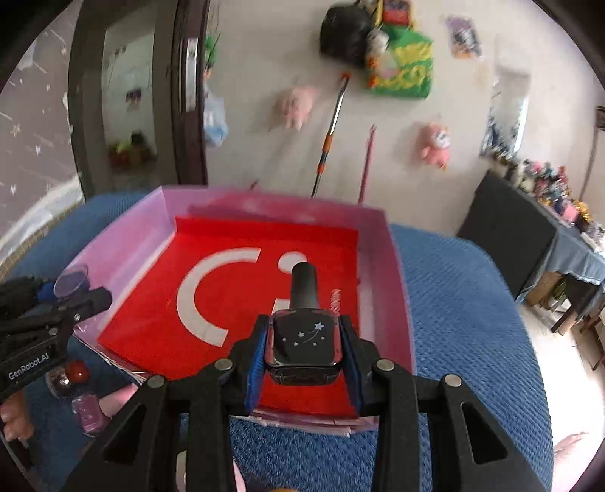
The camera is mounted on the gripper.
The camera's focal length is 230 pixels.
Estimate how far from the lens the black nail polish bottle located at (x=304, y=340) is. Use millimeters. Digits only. 100
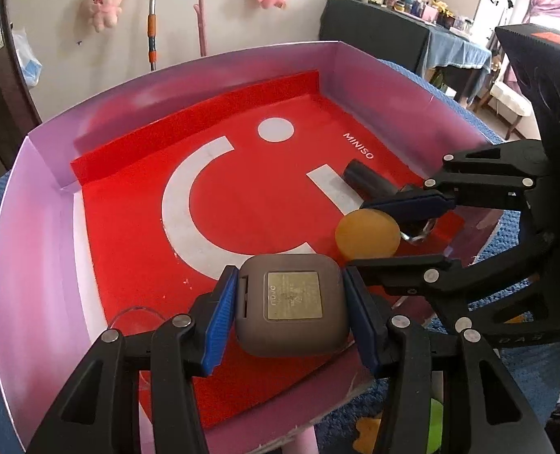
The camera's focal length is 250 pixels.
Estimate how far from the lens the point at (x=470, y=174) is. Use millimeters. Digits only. 112
